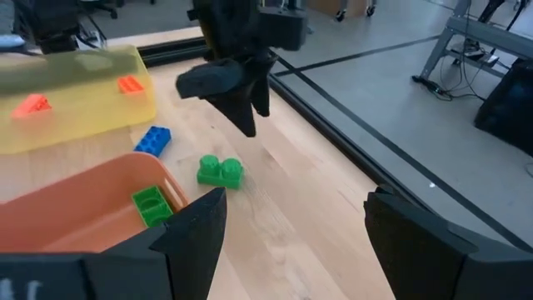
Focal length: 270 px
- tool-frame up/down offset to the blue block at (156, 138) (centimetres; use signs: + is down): 7.4
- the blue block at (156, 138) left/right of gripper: left
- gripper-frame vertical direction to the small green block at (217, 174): down
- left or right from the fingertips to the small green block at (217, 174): left
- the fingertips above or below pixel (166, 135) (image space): below
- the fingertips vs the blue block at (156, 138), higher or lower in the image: lower
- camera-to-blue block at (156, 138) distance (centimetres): 41.9
